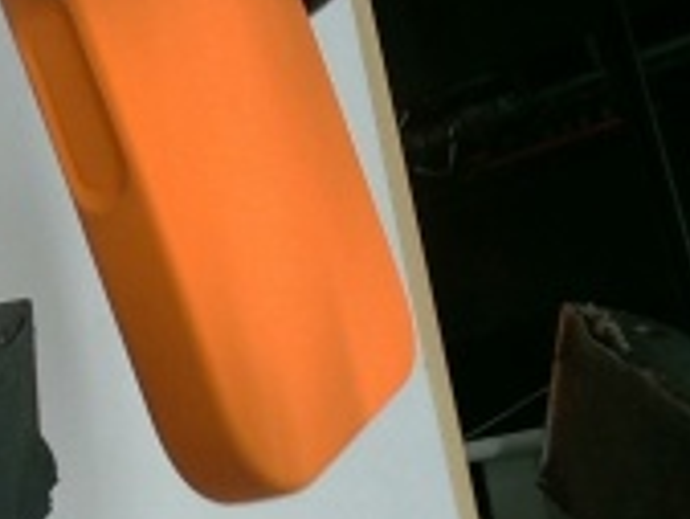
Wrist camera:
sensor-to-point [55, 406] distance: 239 mm
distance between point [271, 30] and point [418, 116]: 1911 mm
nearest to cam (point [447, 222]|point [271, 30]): point [271, 30]
